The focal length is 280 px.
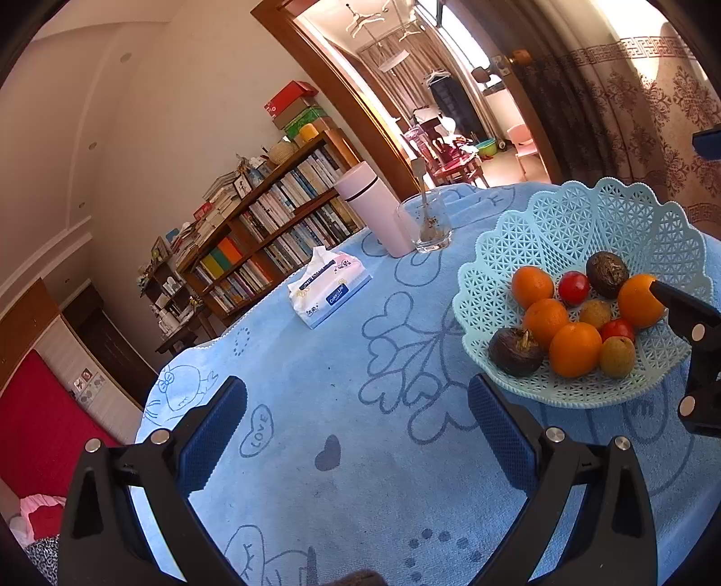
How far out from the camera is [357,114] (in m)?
1.21

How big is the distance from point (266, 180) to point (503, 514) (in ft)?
4.92

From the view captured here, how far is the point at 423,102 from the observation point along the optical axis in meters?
3.87

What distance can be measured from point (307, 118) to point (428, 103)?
3957 millimetres

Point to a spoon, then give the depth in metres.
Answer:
(426, 222), 0.373 metres

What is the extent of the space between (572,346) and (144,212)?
2.94 metres

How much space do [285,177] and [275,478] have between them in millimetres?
1413

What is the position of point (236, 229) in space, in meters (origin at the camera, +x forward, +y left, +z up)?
(1.536, 0.736, 0.413)

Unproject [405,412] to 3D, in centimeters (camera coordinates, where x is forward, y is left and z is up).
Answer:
(21.7, -4.0, -9.7)

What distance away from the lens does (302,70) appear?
109.7cm

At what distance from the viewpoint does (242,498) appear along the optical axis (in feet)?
0.73

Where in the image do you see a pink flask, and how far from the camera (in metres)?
(373, 211), 0.405 metres

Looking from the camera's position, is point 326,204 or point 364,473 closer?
point 364,473

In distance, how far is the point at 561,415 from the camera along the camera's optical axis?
13.2 cm

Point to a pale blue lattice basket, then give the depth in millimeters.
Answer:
(563, 225), 212 millimeters

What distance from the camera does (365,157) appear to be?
1.34 m

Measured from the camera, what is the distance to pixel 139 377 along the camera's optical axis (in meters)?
3.41

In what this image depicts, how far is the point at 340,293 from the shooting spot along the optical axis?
0.43 metres

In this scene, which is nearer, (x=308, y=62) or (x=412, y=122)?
(x=308, y=62)

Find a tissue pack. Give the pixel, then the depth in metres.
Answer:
[328, 288], 0.420 metres

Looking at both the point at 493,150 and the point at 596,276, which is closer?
the point at 596,276
